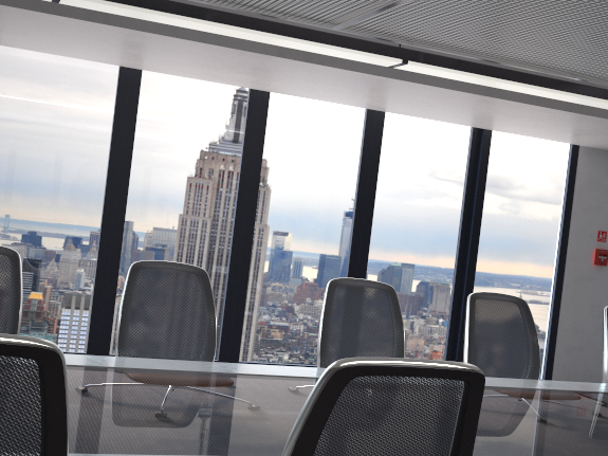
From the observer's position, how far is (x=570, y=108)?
7.26 metres

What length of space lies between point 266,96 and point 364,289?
373 centimetres

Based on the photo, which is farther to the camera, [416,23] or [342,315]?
[342,315]

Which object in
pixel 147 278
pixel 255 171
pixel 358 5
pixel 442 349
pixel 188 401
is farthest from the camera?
pixel 442 349

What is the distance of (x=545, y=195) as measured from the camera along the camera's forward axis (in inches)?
372

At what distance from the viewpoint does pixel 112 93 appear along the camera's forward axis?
314 inches

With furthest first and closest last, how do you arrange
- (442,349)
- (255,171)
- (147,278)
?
1. (442,349)
2. (255,171)
3. (147,278)

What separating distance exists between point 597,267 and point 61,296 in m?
5.38

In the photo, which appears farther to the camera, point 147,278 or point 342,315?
point 342,315

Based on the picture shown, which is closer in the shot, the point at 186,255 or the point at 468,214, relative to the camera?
the point at 186,255

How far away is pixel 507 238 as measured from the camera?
30.5ft

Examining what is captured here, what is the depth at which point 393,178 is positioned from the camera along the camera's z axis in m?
8.92

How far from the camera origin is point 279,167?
8.52 metres

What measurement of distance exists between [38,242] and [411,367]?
20.7ft

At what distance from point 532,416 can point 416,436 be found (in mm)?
1796

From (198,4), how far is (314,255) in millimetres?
3104

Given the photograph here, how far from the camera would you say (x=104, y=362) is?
13.1 feet

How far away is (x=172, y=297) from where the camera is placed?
4.58 metres

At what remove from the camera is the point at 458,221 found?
918 cm

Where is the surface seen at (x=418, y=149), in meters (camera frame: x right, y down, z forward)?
(1.10, -0.75, 9.00)

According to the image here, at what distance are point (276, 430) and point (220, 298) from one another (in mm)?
5343

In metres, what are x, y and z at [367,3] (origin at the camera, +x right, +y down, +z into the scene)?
(0.25, -0.88, 3.67)

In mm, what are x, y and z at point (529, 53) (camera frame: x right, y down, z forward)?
(1019, -790, 4213)
